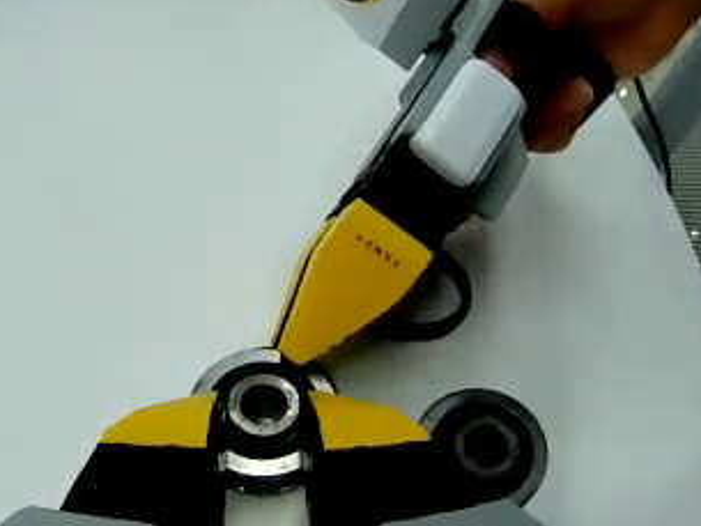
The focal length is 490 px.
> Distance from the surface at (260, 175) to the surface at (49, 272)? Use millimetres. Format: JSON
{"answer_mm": 110}
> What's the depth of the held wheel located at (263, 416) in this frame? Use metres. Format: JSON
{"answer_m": 0.128}
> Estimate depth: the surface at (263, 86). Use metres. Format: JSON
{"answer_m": 0.302}
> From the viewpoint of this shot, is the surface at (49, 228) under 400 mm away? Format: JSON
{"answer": true}
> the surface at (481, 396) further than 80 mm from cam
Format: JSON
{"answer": true}
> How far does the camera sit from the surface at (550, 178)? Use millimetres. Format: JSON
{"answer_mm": 257}
